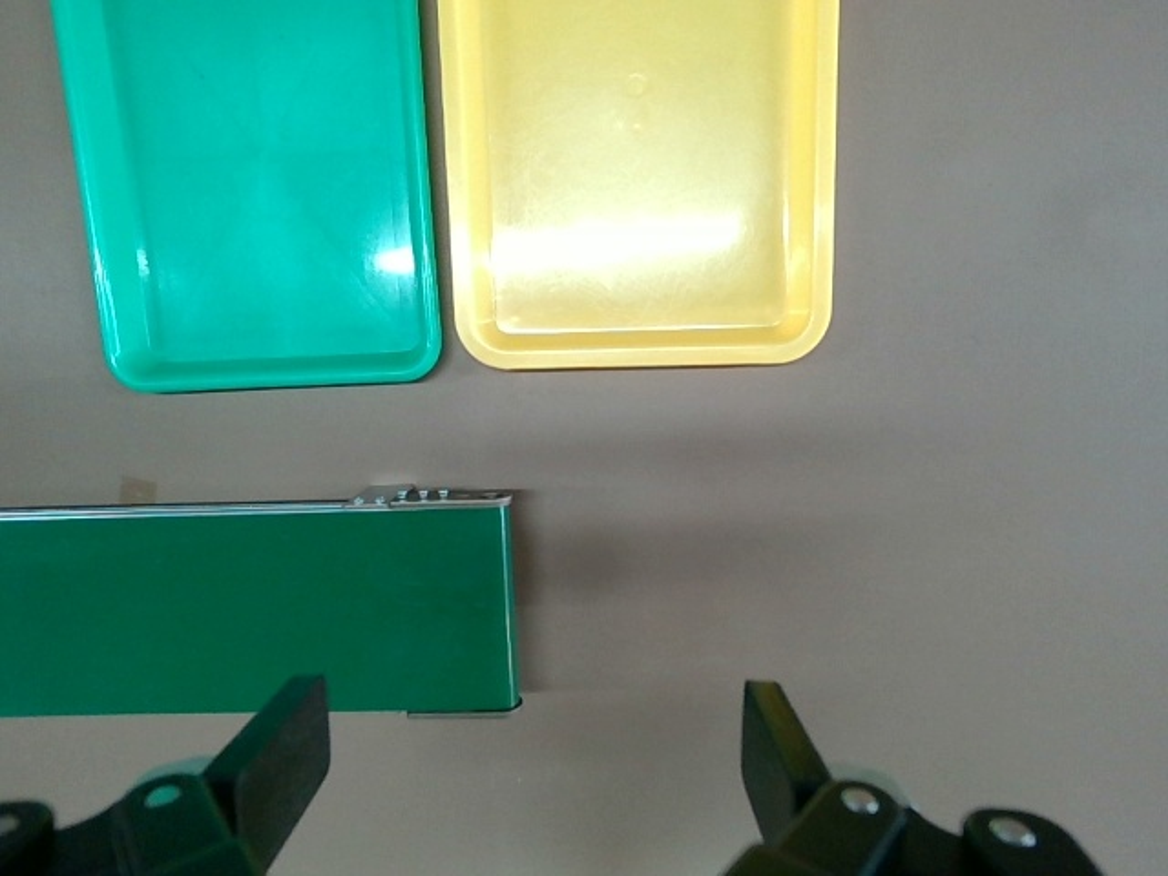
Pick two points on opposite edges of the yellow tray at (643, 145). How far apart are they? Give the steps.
True size: about 26.5 cm
Edge pixels: (449, 184), (833, 184)
Size in the image = 833 - 449 = 384 px
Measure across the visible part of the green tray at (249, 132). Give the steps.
True size: about 25.1 cm
Edge pixels: (82, 201), (427, 177)
Size in the image = sqrt((427 - 82)^2 + (201 - 177)^2) = 346 px
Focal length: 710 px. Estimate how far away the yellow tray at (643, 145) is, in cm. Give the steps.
Depth = focal length * true size / size in the image = 710 * 26.5 / 384 = 49.0 cm
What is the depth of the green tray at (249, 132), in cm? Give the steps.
Depth = focal length * true size / size in the image = 710 * 25.1 / 346 = 51.5 cm
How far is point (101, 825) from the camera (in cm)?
10.4
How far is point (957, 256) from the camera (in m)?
0.506
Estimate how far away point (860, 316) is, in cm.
51.6
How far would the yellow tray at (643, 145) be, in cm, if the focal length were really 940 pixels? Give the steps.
Depth = focal length * true size / size in the image = 940 * 26.5 / 384 = 64.9 cm
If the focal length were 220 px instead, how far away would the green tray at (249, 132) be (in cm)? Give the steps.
Depth = focal length * true size / size in the image = 220 * 25.1 / 346 = 16.0 cm
